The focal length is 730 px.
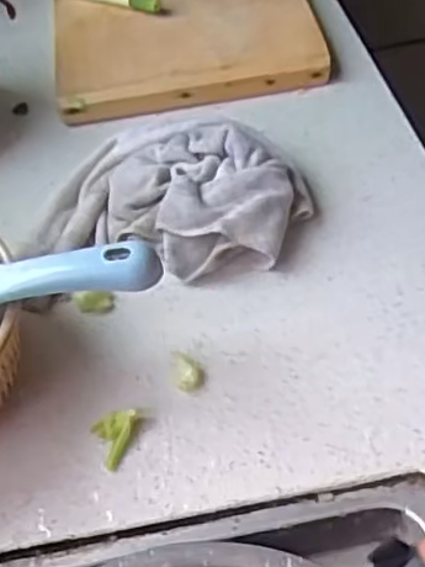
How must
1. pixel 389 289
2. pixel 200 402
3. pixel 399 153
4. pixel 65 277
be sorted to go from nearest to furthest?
pixel 65 277, pixel 200 402, pixel 389 289, pixel 399 153

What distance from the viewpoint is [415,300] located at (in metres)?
0.590

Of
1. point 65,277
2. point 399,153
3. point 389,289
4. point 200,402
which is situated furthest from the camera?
point 399,153

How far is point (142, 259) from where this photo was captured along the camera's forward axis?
466 mm

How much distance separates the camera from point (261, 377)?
0.542 m

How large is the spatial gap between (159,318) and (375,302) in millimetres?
172

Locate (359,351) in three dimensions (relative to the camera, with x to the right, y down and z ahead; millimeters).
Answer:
(110, 53, 554)

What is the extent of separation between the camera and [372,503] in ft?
1.572

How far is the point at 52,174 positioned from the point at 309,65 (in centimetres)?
28.5

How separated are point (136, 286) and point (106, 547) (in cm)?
17.3

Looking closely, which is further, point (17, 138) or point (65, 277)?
point (17, 138)

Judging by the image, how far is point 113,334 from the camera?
577 mm

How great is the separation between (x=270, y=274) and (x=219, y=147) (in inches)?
5.05

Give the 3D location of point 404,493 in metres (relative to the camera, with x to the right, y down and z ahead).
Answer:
(0.128, 0.141, 0.480)

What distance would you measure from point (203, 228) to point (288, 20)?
315mm

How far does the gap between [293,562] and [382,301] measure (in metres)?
0.229

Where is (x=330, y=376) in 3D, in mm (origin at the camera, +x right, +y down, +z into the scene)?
(87, 70, 540)

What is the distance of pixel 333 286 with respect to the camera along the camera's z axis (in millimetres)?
598

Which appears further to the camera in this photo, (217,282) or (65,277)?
(217,282)

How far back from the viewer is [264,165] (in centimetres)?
63.2

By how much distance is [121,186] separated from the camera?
0.647m

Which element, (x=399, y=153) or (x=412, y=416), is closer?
(x=412, y=416)

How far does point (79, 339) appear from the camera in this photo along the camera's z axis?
57.3cm
